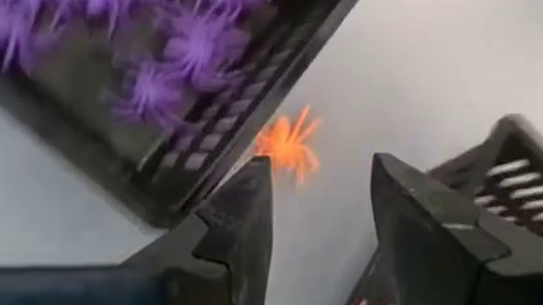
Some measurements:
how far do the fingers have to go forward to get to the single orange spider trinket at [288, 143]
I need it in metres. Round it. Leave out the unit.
0.07

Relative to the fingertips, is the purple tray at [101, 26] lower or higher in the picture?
higher

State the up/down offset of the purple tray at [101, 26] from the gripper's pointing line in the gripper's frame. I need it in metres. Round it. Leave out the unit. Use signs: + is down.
-0.03

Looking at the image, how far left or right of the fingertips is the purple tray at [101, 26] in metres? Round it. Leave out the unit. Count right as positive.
-0.07

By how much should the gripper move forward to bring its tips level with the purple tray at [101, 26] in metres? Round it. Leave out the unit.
0.07

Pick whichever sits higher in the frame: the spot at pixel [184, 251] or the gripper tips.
the gripper tips

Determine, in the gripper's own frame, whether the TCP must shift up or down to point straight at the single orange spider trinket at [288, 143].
down

